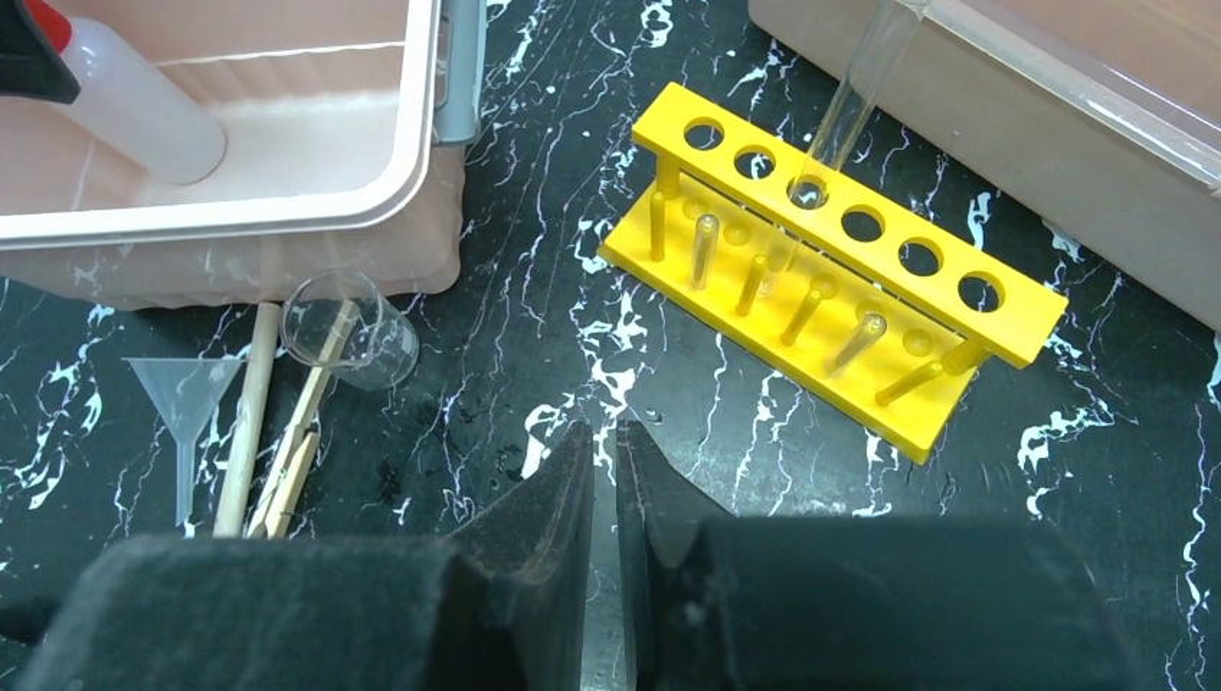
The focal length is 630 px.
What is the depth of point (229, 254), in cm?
32.3
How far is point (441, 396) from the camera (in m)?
0.393
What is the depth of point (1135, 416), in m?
0.361
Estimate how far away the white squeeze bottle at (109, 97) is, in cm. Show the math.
Actual size ≈ 5.9 cm
Edges: (87, 128), (142, 56)
Size in the image = √((142 - 87)² + (128 - 56)²) = 91 px
Distance = focal length × actual size / size in the image = 630 × 5.9 / 91 = 40.8 cm
